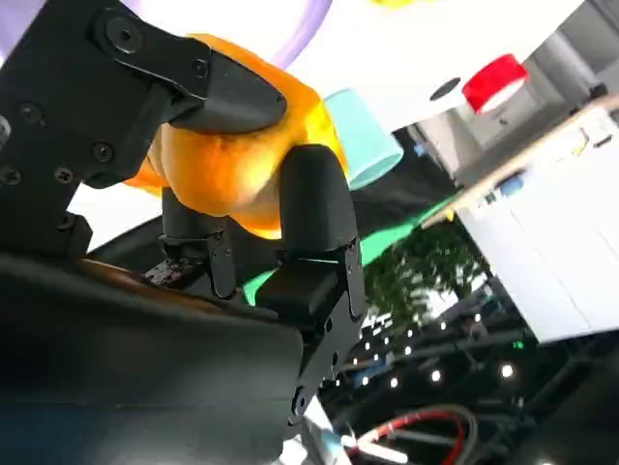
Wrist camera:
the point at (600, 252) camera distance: 2209 millimeters
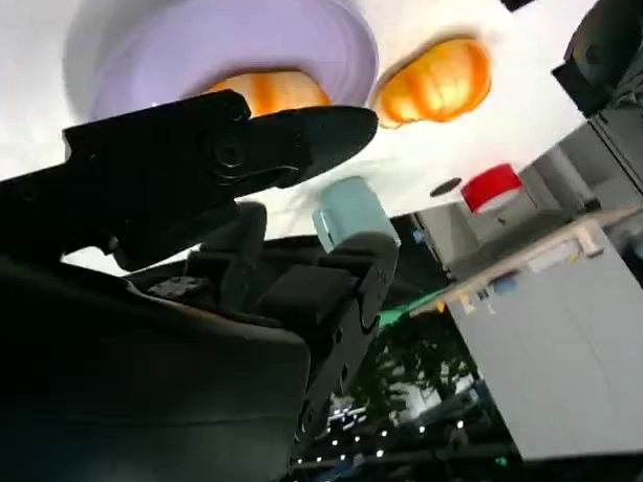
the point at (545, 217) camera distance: 2058 millimeters
